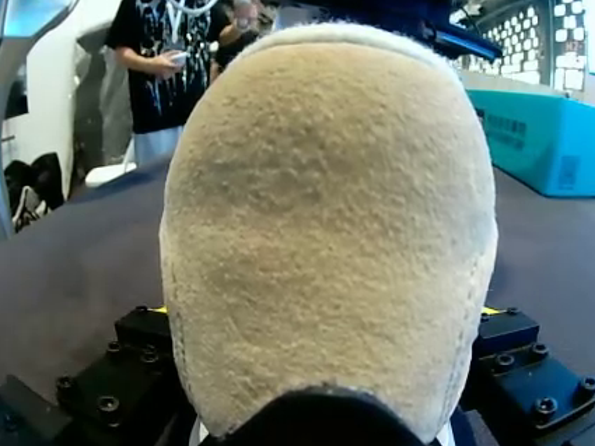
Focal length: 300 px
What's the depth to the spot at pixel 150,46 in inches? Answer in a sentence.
By my estimate, the spot at pixel 150,46 is 31.0 inches from the camera.
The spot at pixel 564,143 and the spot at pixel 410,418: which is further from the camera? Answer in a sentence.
Between the spot at pixel 410,418 and the spot at pixel 564,143, the one that lies farther from the camera is the spot at pixel 564,143.
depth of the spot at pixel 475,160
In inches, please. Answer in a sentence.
Measured from the camera, the spot at pixel 475,160 is 1.9 inches away.
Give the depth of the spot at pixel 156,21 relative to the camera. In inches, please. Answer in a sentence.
Relative to the camera, the spot at pixel 156,21 sits at a depth of 29.4 inches.
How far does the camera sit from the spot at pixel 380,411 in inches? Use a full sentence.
The distance between the camera and the spot at pixel 380,411 comes out to 1.7 inches.
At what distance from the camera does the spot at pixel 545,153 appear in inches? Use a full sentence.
The distance between the camera and the spot at pixel 545,153 comes out to 11.4 inches.
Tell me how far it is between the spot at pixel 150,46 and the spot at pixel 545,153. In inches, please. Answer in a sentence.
The distance of the spot at pixel 150,46 from the spot at pixel 545,153 is about 43.8 inches.
